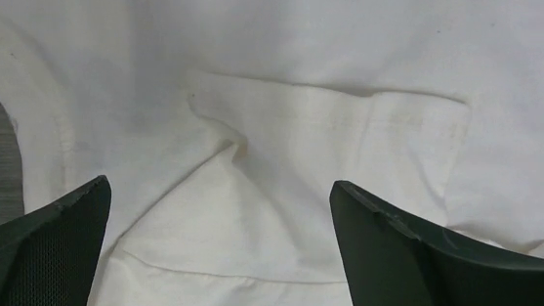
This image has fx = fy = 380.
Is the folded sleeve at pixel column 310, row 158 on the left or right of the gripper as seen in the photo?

right

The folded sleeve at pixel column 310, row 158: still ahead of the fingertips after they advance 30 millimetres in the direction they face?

yes

